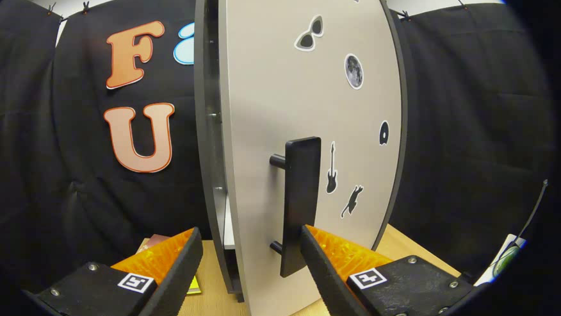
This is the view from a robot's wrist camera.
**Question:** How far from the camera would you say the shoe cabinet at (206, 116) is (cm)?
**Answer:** ~28.7cm

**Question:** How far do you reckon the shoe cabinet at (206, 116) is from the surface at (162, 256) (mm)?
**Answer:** ~237mm

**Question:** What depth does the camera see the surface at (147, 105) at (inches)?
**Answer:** ~24.7in

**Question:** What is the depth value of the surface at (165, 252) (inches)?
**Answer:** ~4.0in

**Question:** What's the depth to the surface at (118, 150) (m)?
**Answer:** ~0.631m

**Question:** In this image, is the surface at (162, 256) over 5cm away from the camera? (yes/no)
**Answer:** yes

